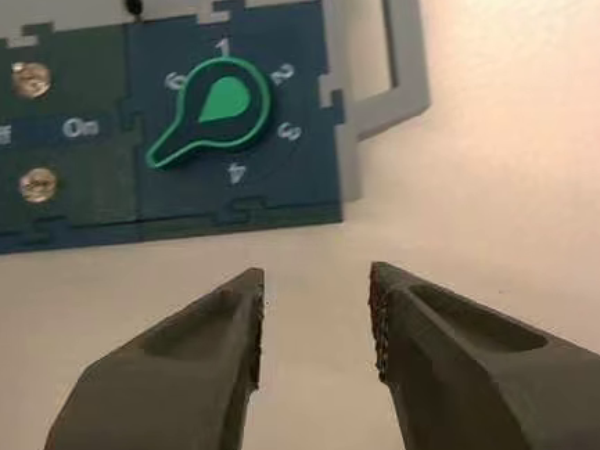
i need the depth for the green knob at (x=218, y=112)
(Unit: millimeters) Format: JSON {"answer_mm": 264}
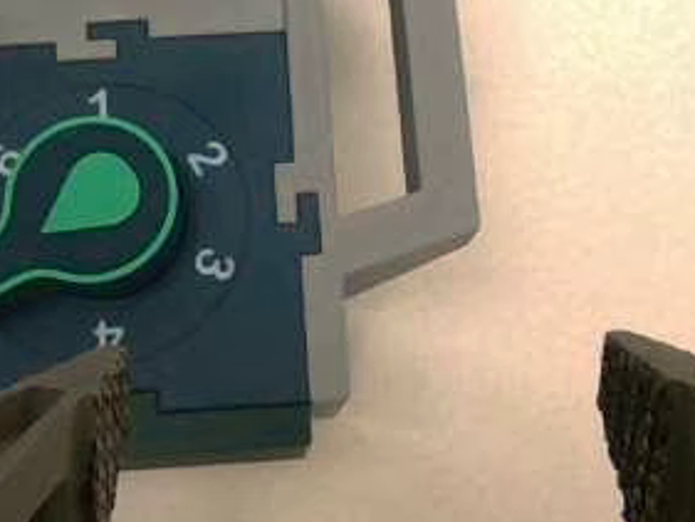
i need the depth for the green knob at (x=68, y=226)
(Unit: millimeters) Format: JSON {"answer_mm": 246}
